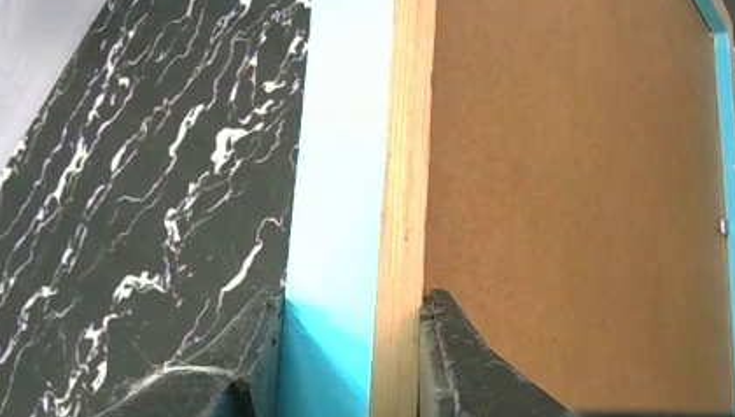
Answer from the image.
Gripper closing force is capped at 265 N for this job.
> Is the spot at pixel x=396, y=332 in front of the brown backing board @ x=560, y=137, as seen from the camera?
Yes
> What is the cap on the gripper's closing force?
The closing force is capped at 265 N.
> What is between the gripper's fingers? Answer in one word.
Frame
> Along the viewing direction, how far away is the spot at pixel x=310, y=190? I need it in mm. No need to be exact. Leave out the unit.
135
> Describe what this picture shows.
A gripper's two dark fingers are on either side of the light blue and bare wood edge of a frame-like object with a brown board, above a black surface with white marble-like veins.
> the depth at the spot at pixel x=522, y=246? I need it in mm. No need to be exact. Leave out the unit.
181
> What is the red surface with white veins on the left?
It's black, not red, with a marble-like pattern.
